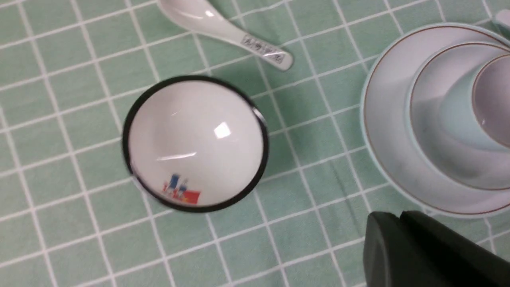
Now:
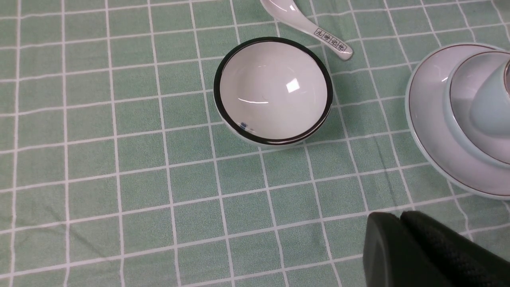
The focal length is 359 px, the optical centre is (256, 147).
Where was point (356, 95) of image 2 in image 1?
[304, 112]
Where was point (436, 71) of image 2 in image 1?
[398, 68]
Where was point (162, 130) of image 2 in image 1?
[84, 193]
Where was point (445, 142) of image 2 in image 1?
[410, 159]
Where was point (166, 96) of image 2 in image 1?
[79, 151]
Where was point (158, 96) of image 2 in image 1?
[70, 153]
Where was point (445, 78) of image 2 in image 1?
[409, 76]
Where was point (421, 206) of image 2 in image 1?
hidden
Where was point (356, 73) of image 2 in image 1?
[300, 85]
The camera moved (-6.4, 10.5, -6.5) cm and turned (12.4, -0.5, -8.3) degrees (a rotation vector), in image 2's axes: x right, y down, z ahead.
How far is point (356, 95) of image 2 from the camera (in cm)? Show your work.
Same point in image 1: (304, 112)
Lens distortion: small
Without the rotation = (304, 112) rotated by (-12.4, 0.5, 8.3) degrees = (306, 197)
Parallax in y = 197 - 95 = 102 px
Pixels from centre = 197 - 147 = 50 px
Depth = (focal length * move down - pixels from centre * move ahead) / parallax = (359 * 10.5 - 50 * (-6.5)) / 102 = (3769.5 - (-325)) / 102 = 4094.5 / 102 = 40.1 cm
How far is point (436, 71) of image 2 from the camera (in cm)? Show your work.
Same point in image 1: (398, 68)
Lens distortion: small
Without the rotation = (398, 68) rotated by (-12.4, 0.5, 8.3) degrees = (403, 168)
Parallax in y = 168 - 71 = 97 px
Pixels from centre = 168 - 147 = 21 px
Depth = (focal length * move down - pixels from centre * move ahead) / parallax = (359 * 10.5 - 21 * (-6.5)) / 97 = (3769.5 - (-136.5)) / 97 = 3906 / 97 = 40.3 cm
